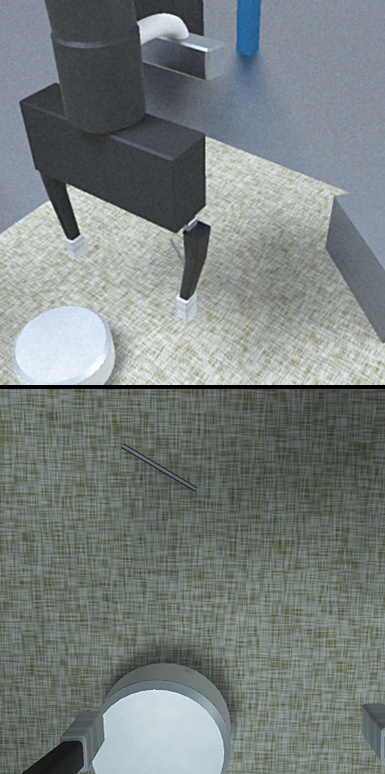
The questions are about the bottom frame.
1. For the fingertips to meet the can at (164, 724), what sideways, vertical and forward/back shift is required? Write numbers in words.
left: four centimetres, down: three centimetres, forward: six centimetres
2. Which way, and how far, should the hand shift sideways to be centered on the driver bit at (158, 467)? Write numbers in words.
left: four centimetres
3. Along the gripper's pointing direction, how far is the fingertip plane from the driver bit at (158, 467)? Write numbers in words.
eight centimetres
